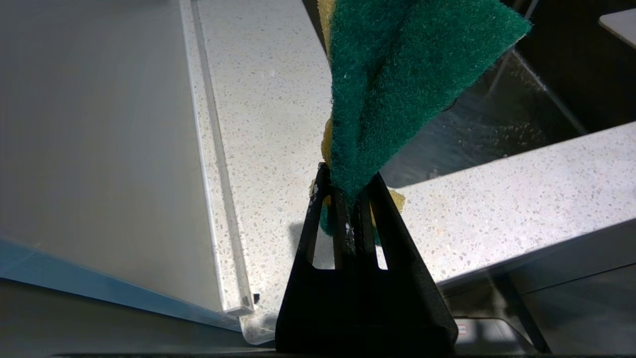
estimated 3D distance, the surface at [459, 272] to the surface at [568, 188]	0.15 metres
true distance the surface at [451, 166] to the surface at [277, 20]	0.33 metres
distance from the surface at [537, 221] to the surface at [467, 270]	0.09 metres
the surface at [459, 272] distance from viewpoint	0.30 metres
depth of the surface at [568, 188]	0.33 metres
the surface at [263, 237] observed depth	0.32 metres
